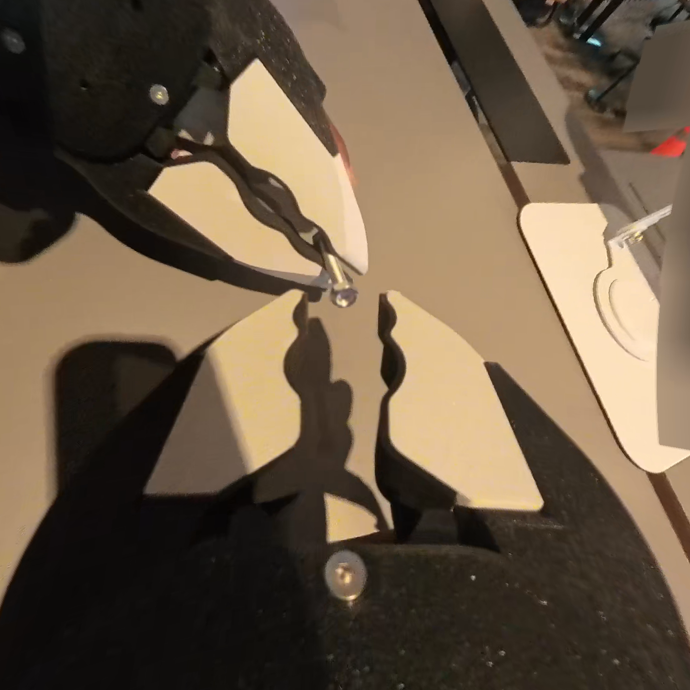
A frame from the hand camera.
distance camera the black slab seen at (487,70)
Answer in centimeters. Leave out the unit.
36.6
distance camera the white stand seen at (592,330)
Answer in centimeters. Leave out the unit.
29.0
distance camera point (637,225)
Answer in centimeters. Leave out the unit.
31.3
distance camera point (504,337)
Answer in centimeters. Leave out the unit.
25.8
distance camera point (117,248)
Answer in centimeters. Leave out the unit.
17.9
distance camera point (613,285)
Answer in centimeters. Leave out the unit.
30.8
